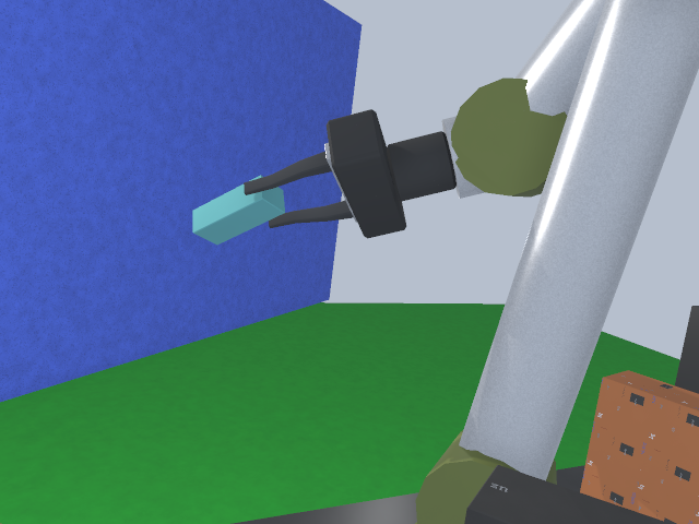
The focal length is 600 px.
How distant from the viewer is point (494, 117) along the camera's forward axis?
0.563 m

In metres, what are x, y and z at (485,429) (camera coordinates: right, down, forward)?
(0.120, 0.148, 0.530)

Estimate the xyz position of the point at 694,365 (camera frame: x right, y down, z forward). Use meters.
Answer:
(0.533, 0.160, 0.927)

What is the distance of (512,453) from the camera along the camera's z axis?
518 millimetres

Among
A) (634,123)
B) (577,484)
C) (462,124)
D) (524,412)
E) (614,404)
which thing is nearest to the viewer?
(634,123)

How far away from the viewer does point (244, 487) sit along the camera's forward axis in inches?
90.46

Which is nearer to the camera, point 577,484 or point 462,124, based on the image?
point 462,124

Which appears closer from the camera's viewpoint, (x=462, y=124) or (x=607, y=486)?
(x=462, y=124)

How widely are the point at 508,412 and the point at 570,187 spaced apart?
0.646 ft

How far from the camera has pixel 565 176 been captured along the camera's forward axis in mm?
486

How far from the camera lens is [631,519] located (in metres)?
0.327

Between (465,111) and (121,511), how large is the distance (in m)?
1.999

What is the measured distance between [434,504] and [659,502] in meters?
0.234

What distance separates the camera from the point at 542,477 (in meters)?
0.534

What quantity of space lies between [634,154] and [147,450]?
2443mm

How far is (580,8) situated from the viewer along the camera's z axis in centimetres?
49.9

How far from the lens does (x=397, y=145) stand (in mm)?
613

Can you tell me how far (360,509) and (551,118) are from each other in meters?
0.472

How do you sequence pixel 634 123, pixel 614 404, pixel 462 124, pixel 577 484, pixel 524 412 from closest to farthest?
pixel 634 123 → pixel 524 412 → pixel 462 124 → pixel 614 404 → pixel 577 484

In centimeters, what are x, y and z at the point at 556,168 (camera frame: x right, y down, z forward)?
(17.2, -7.8, 49.7)

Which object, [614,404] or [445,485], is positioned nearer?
[445,485]

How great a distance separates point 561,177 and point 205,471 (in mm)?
2224

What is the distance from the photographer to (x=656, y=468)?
0.587 meters
